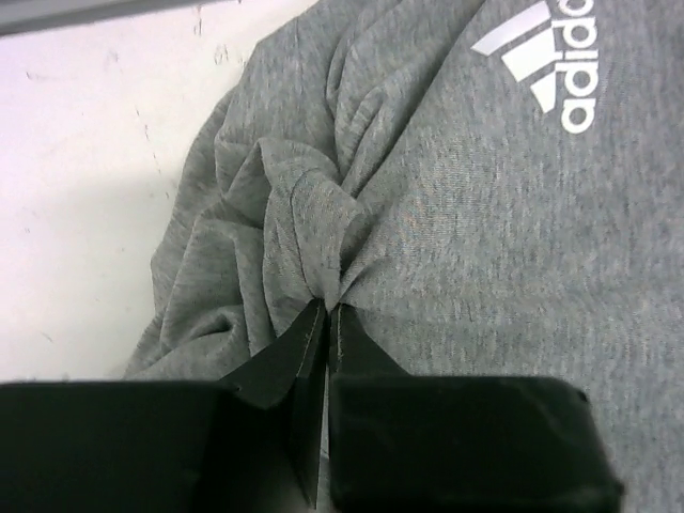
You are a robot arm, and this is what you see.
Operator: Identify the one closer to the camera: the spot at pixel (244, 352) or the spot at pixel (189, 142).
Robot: spot at pixel (244, 352)
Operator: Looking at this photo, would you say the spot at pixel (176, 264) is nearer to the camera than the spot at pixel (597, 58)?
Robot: nope
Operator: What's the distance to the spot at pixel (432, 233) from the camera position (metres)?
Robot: 0.130
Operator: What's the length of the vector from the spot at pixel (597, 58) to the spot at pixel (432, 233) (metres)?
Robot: 0.075
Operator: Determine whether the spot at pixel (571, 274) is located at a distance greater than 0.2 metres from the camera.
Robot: nope
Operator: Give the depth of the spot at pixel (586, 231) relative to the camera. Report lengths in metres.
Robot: 0.132
